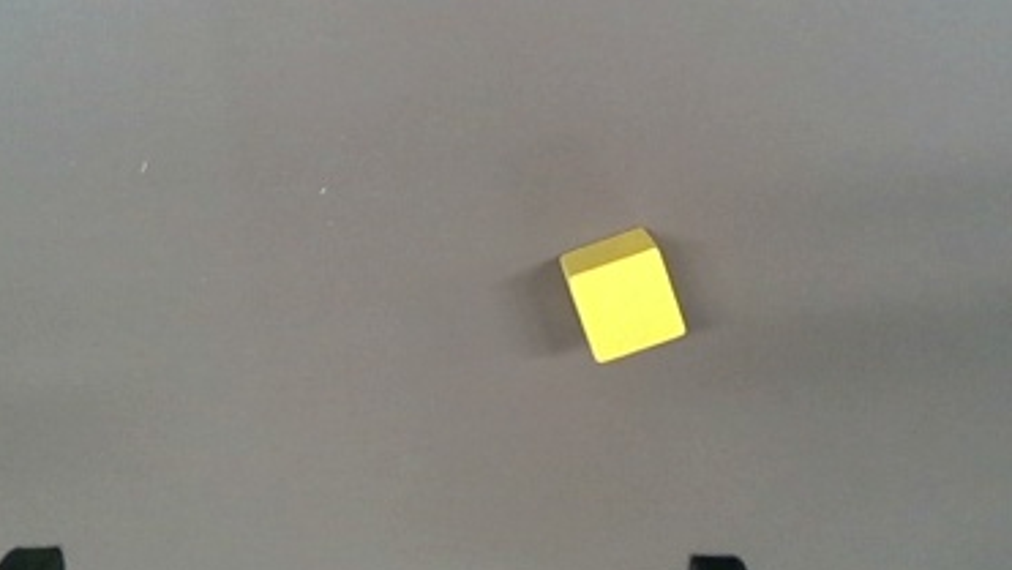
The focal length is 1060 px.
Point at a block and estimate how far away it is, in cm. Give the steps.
Location: (623, 301)
Opposite edges: (605, 241), (641, 349)
Span in the image = sqrt((641 - 605)^2 + (349 - 241)^2) = 114 px
Physical span: about 6.0 cm
Depth = focal length * physical span / span in the image = 1060 * 6.0 / 114 = 55.8 cm
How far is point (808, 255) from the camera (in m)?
0.581
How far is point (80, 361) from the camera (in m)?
0.597
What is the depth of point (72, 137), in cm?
57.3
